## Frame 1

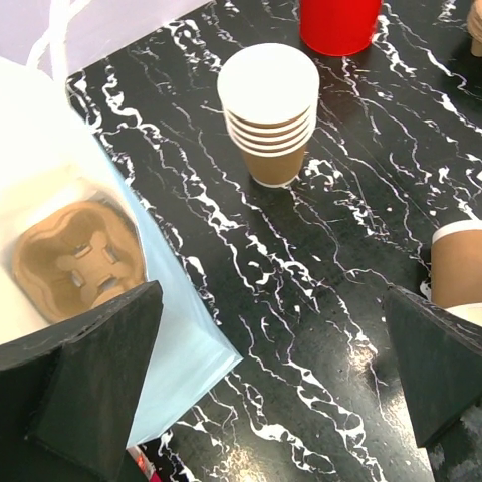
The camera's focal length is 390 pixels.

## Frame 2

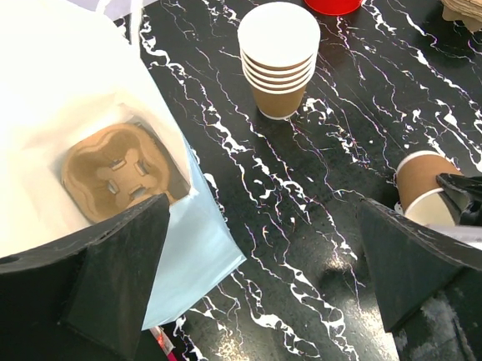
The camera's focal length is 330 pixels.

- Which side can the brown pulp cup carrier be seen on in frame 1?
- left
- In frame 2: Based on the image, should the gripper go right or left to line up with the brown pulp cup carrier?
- left
